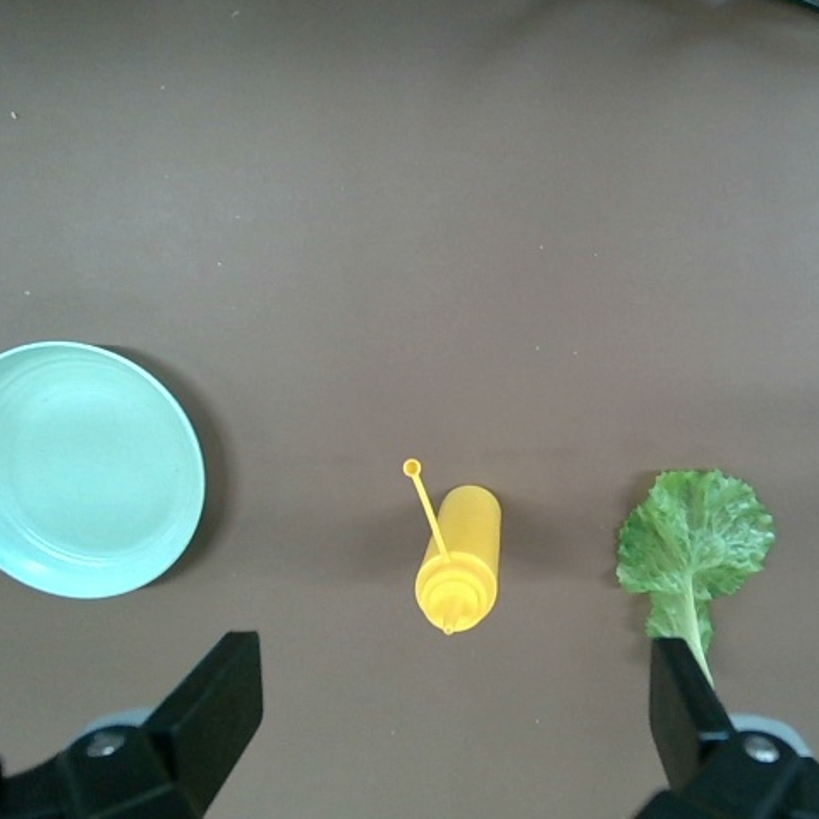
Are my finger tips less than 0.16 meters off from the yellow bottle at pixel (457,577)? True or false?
False.
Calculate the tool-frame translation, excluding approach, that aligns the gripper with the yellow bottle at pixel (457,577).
It's 14 millimeters left and 58 millimeters down.
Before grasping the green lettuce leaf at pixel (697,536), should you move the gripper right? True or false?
True.
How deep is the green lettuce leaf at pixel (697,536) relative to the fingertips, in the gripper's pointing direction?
Around 330 millimeters forward.
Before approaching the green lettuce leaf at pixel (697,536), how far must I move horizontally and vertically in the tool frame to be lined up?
Move 159 millimeters right and 75 millimeters down.
